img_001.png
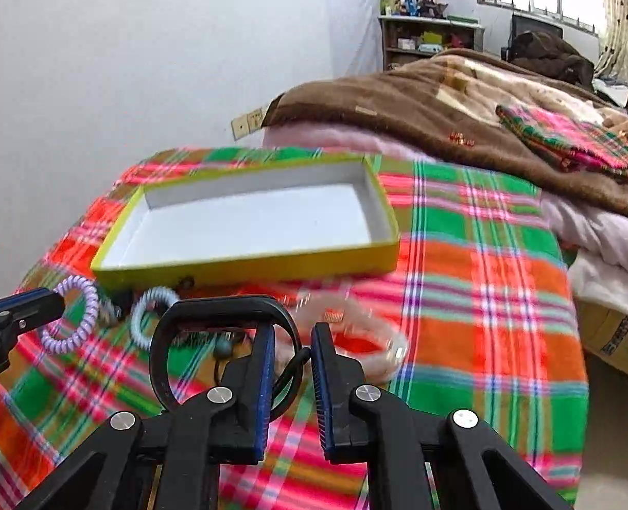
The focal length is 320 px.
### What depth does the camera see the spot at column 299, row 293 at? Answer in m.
Roughly 0.252 m

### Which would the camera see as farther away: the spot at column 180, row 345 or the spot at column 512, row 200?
The spot at column 512, row 200

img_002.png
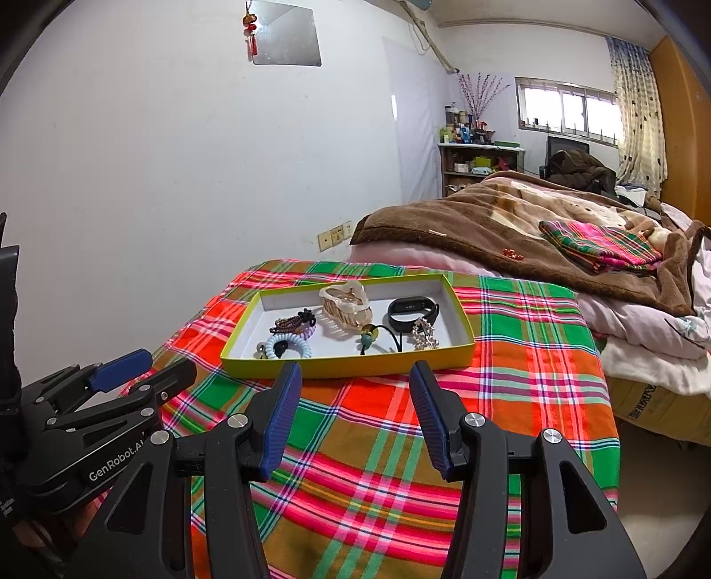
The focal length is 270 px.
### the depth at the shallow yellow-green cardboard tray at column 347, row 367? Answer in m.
Roughly 0.268 m

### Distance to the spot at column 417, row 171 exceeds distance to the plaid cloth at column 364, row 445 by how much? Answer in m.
Roughly 1.666 m

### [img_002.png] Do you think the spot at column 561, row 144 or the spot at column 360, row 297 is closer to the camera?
The spot at column 360, row 297

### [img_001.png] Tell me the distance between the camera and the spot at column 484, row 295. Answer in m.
Roughly 0.229 m

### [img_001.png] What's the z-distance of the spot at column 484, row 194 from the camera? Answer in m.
Roughly 0.333 m

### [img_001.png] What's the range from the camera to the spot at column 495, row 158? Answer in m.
Roughly 0.446 m

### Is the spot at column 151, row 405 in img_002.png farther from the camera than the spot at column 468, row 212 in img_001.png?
No

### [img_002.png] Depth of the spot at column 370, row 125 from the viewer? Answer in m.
Roughly 1.368 m

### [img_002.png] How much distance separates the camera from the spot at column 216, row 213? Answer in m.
Roughly 0.898 m

